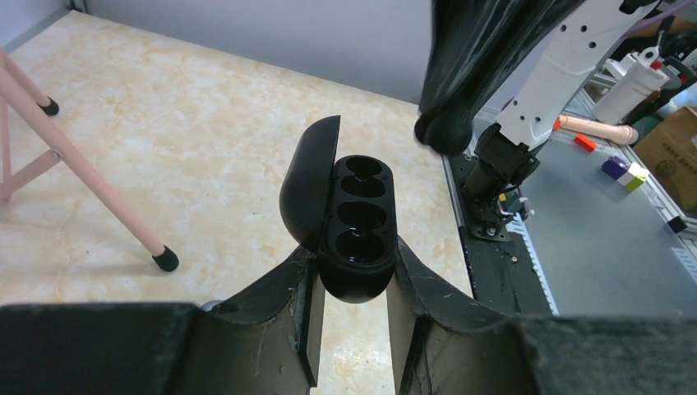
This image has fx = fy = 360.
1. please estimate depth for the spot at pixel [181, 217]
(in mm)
approximately 429 mm
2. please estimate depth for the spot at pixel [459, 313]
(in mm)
approximately 70 mm
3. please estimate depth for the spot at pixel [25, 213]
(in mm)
approximately 377 mm
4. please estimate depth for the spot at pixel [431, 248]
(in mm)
approximately 513 mm
